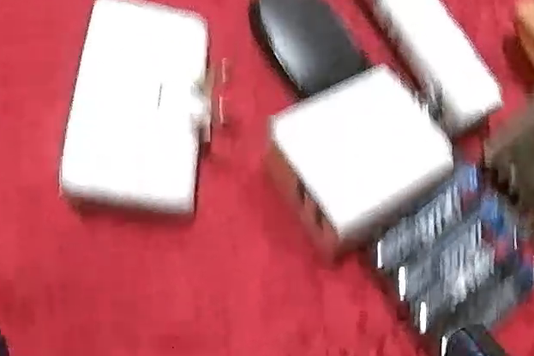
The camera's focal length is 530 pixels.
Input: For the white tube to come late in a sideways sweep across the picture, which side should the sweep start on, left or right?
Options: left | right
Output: left
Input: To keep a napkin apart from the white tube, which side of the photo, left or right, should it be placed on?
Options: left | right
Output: left
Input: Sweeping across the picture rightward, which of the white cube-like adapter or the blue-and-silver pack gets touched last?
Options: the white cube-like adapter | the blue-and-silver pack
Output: the blue-and-silver pack
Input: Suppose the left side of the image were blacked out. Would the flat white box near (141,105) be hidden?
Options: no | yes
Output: yes
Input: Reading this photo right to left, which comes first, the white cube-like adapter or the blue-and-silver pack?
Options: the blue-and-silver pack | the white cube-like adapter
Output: the blue-and-silver pack
